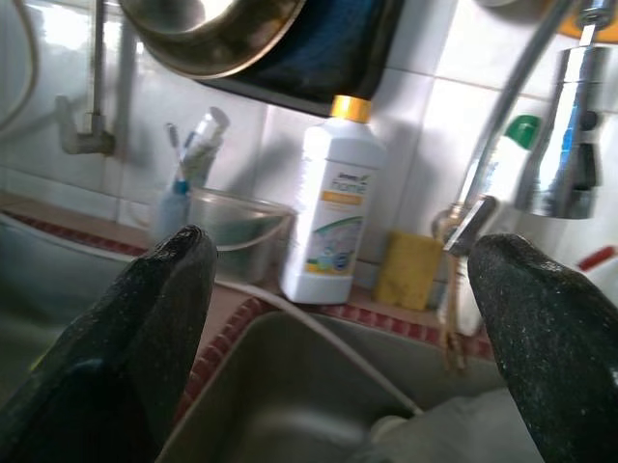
narrower than 11 centimeters, the yellow sponge?
[a] Yes
[b] No
a
Length of the yellow sponge?
[a] 19.0 centimeters
[b] 13.0 centimeters
[c] 8.9 centimeters
c
